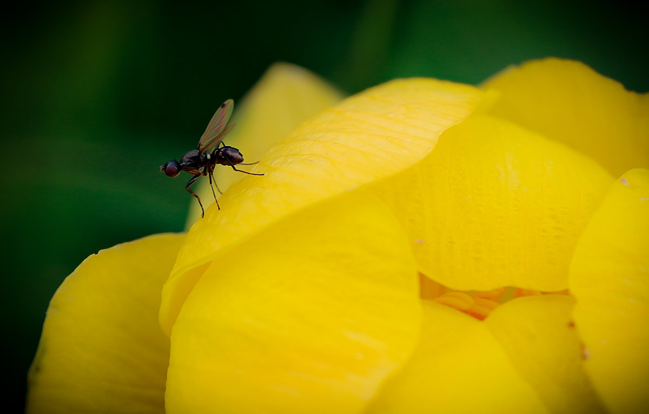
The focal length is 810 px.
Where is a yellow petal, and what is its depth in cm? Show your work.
Pixel: (324, 167)
Endpoints: (163, 291), (458, 84)
Apparent size = √((458 − 163)² + (291 − 84)²) = 360 px
Real size ≈ 1.6 cm
Distance = focal length × real size / apparent size = 810 × 1.6 / 360 = 3.6 cm
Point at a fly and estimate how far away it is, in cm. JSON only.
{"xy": [210, 154], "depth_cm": 4.6}
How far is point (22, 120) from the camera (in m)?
0.06
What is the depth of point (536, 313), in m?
0.04
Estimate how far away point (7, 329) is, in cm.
5.0
